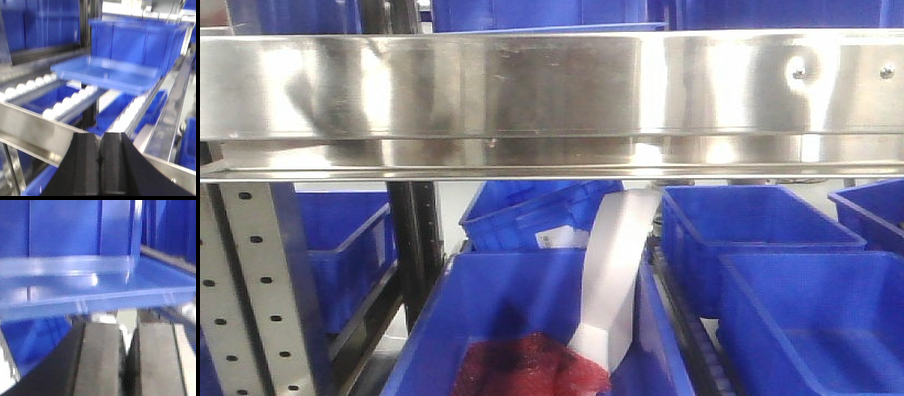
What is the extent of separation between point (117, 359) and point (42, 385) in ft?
0.060

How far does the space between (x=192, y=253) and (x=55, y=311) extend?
44.4 cm

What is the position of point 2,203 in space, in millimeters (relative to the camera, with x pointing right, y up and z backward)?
(-162, 161, -722)

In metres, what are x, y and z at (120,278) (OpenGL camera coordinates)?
(0.038, 0.034, -0.734)

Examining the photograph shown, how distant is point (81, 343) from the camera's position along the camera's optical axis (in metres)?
0.101

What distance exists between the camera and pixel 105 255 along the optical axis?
0.820 meters

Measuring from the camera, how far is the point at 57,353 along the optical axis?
9.8 cm

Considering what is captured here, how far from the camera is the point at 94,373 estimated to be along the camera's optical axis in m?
0.089

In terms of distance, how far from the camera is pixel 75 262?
79.0cm

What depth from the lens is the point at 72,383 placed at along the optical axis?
3.36 inches

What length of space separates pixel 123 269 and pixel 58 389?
0.706 m

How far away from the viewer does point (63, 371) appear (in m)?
0.090

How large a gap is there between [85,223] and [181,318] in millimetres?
257

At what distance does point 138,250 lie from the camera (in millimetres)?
847

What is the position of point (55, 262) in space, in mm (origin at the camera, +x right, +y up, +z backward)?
(-78, 66, -778)

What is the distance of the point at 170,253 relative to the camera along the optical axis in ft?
3.246

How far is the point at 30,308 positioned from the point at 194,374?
0.503 meters

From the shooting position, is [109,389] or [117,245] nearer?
[109,389]

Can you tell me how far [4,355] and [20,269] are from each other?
326 millimetres

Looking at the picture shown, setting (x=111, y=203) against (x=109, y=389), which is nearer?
(x=109, y=389)
